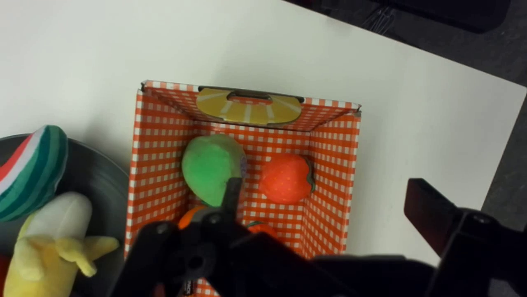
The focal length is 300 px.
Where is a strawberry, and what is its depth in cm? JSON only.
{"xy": [285, 178], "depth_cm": 28.6}
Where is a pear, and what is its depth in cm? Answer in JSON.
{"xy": [211, 167], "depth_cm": 27.9}
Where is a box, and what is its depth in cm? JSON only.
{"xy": [158, 164], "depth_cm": 27.4}
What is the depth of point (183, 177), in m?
0.324
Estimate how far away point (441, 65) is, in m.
0.338
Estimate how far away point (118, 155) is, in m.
0.346
